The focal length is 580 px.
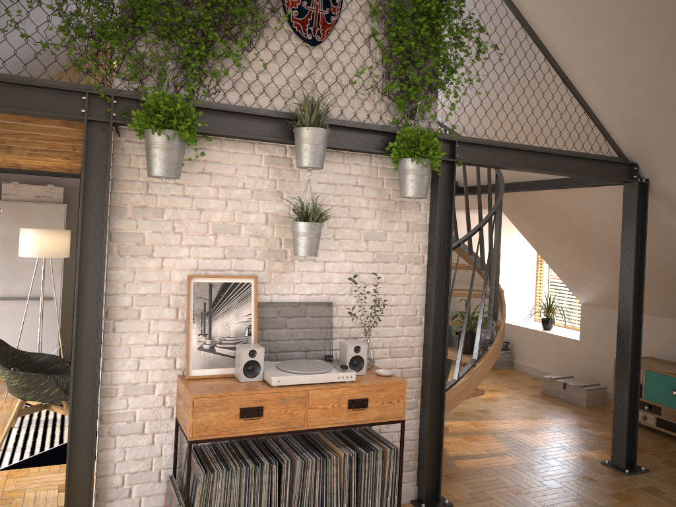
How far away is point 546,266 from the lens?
8.71 metres

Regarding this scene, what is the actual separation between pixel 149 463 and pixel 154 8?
2552mm

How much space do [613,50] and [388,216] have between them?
194 centimetres

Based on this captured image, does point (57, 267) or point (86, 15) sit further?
point (57, 267)

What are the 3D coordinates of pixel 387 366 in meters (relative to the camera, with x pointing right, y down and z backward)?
(0.34, 0.92, -3.93)

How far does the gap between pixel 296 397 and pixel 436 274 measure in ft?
4.54

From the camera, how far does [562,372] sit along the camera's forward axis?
759 cm

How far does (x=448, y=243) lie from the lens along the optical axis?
4.05 m

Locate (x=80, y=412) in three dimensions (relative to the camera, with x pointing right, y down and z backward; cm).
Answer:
(-138, 99, -313)

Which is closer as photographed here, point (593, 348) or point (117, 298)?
point (117, 298)

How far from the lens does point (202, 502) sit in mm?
2996

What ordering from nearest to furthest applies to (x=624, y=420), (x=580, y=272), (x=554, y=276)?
(x=624, y=420), (x=580, y=272), (x=554, y=276)

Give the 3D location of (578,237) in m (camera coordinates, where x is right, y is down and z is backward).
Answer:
(2.55, 0.10, -6.21)

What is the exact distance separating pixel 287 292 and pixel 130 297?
924 millimetres

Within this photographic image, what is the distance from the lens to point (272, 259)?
3.60 meters

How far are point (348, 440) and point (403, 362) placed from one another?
685 millimetres

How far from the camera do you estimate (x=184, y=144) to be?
3.15 m

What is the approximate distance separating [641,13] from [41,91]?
3559mm

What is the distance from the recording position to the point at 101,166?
3.16 metres

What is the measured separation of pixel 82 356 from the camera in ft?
10.3

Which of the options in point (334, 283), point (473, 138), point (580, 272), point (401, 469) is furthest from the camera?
point (580, 272)

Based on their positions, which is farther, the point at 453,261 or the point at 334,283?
the point at 453,261

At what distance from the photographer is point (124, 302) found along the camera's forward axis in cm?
325
